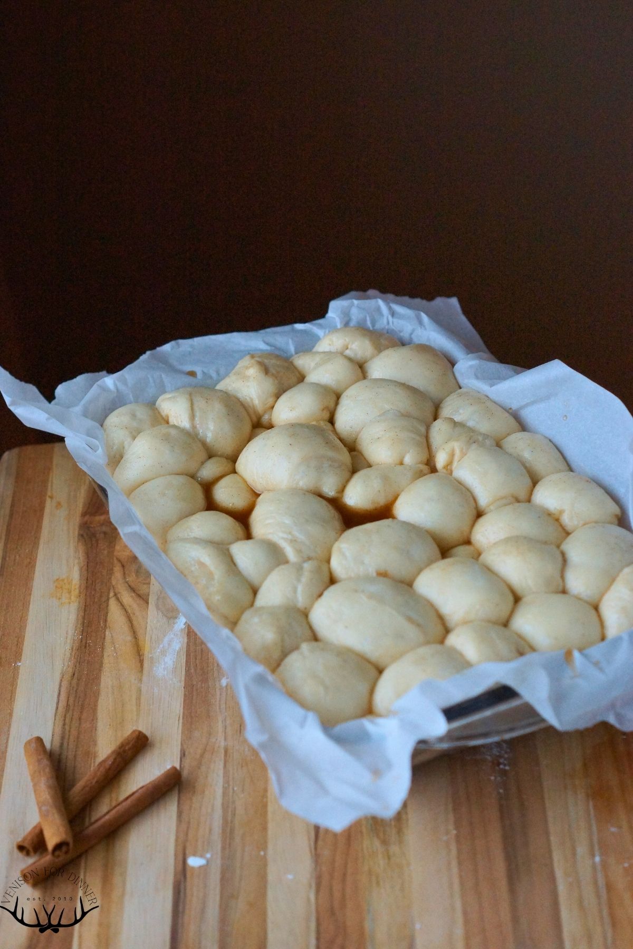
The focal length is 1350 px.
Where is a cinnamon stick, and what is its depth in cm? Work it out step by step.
Location: (104, 825)
Endpoints: (26, 882), (179, 772)
Size in the image = √((179 − 26)² + (882 − 772)²) = 188 px
Physical size ≈ 7.6 cm
Distance from the camera = focal length × physical size ÷ size in the image = 1350 × 7.6 ÷ 188 = 54.6 cm
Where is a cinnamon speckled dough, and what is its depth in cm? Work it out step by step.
Location: (375, 619)
Endpoints: (310, 610), (445, 630)
Size in the image = √((445 − 310)² + (630 − 610)²) = 136 px
Physical size ≈ 5.5 cm
Distance from the camera = focal length × physical size ÷ size in the image = 1350 × 5.5 ÷ 136 = 54.6 cm
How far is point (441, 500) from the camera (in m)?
0.601
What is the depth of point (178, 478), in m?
0.638
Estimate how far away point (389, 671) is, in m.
0.530
